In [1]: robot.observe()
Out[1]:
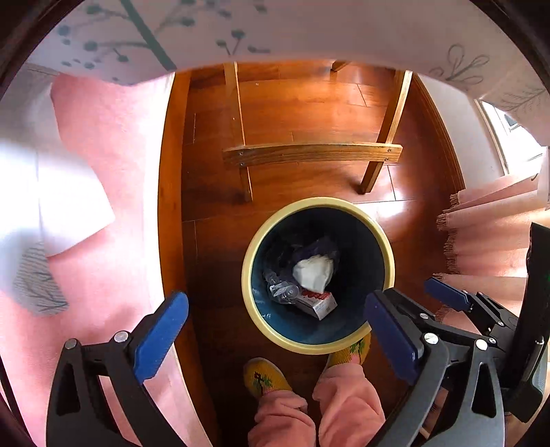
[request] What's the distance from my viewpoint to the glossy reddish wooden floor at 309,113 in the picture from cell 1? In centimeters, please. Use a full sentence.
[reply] The distance from the camera to the glossy reddish wooden floor at 309,113 in the picture from cell 1 is 59.8 cm.
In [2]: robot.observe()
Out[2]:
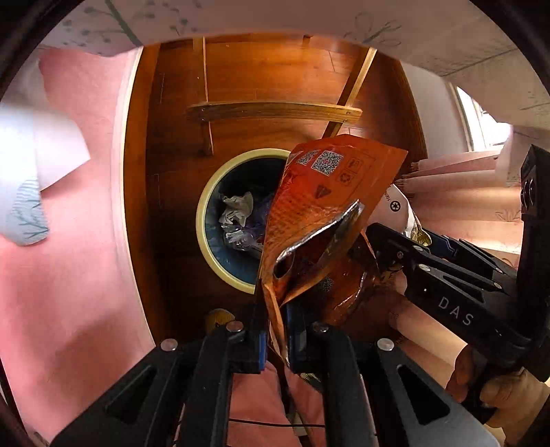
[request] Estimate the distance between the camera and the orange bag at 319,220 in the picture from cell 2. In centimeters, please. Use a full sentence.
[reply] The camera is separated from the orange bag at 319,220 in the picture from cell 2 by 8.5 cm.
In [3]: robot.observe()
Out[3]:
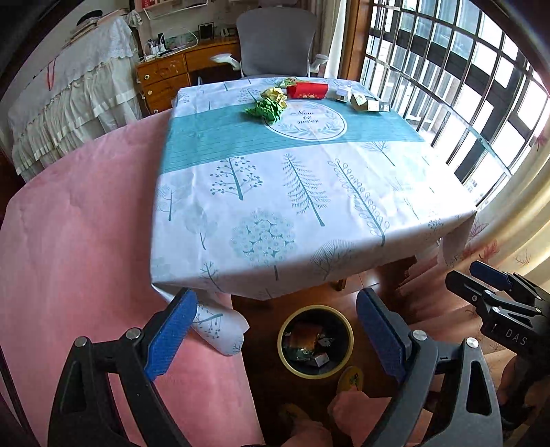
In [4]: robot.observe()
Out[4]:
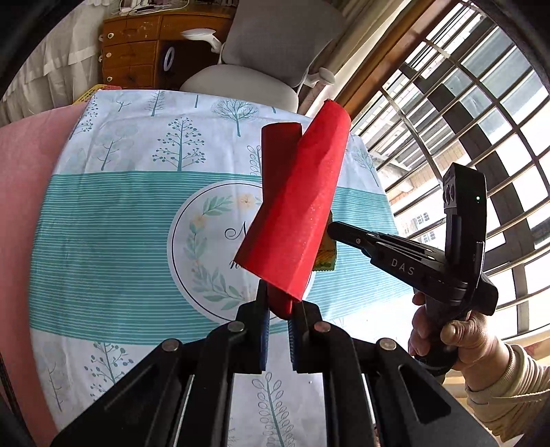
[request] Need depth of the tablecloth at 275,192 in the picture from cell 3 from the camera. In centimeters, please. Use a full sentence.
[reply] The estimated depth of the tablecloth at 275,192 in the picture from cell 3 from the camera is 32.2 cm.
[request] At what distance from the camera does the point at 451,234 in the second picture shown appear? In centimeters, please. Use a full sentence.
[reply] Relative to the camera, the point at 451,234 in the second picture shown sits at a depth of 41.5 cm.
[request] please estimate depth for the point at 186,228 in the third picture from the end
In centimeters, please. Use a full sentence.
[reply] The range from the camera to the point at 186,228 in the third picture from the end is 53.4 cm.
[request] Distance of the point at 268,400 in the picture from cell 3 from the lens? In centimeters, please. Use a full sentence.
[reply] The distance between the lens and the point at 268,400 in the picture from cell 3 is 65.5 cm.
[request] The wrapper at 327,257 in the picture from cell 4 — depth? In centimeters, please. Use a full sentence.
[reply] The distance between the lens and the wrapper at 327,257 in the picture from cell 4 is 20.8 cm.
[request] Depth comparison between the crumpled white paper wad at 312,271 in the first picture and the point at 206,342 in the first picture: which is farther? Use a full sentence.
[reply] Seen from the camera, of the crumpled white paper wad at 312,271 in the first picture and the point at 206,342 in the first picture the further one is the point at 206,342 in the first picture.
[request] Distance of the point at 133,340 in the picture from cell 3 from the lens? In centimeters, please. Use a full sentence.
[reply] Measured from the camera, the point at 133,340 in the picture from cell 3 is 6.3 cm away.
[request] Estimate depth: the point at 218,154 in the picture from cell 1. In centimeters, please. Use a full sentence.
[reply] The photo places the point at 218,154 in the picture from cell 1 at a depth of 56.0 cm.
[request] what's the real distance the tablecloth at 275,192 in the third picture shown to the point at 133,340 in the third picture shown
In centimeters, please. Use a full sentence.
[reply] In the real scene, the tablecloth at 275,192 in the third picture shown and the point at 133,340 in the third picture shown are separated by 28.5 cm, point to point.
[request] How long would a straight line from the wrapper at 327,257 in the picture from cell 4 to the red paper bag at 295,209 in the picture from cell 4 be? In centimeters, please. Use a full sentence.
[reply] From the wrapper at 327,257 in the picture from cell 4 to the red paper bag at 295,209 in the picture from cell 4 it is 13.8 cm.
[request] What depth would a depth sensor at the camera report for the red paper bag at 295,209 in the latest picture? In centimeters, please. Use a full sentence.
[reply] The red paper bag at 295,209 in the latest picture lies at roughly 8.2 cm from the camera.
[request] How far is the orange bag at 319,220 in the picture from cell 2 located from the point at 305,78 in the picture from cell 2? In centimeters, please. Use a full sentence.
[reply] The Euclidean distance from the orange bag at 319,220 in the picture from cell 2 to the point at 305,78 in the picture from cell 2 measures 71.5 cm.
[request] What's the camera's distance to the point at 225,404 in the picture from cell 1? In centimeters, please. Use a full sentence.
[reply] The distance between the lens and the point at 225,404 in the picture from cell 1 is 48.6 cm.
